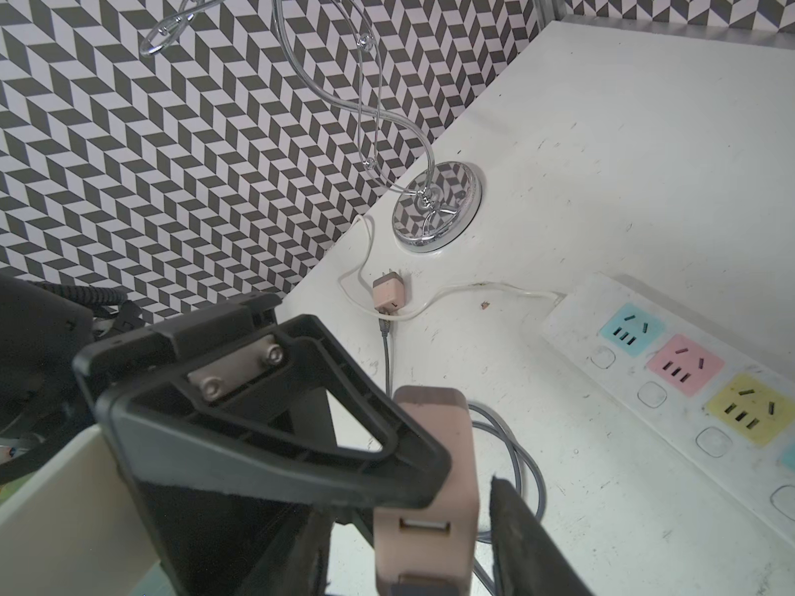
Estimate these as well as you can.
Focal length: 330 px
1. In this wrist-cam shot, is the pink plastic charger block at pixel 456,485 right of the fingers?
yes
